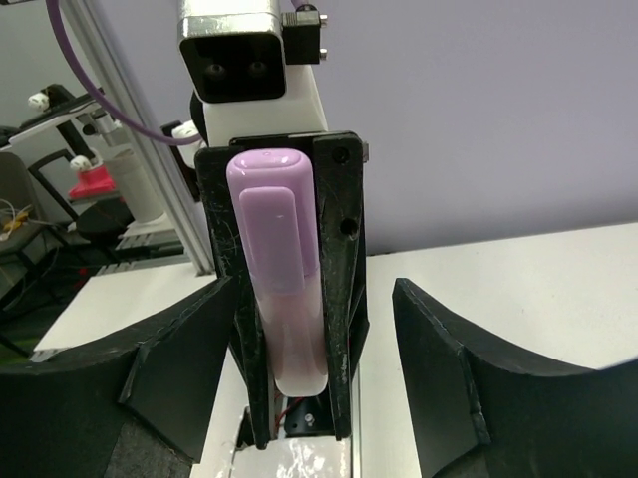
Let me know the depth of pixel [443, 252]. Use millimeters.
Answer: 727 mm
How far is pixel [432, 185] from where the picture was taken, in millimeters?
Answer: 716 mm
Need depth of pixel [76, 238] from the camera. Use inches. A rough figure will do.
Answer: 98 in
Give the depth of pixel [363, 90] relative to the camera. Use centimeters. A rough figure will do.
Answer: 62 cm
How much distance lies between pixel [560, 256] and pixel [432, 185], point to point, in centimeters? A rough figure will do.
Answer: 25 cm
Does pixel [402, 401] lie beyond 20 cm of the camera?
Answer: yes
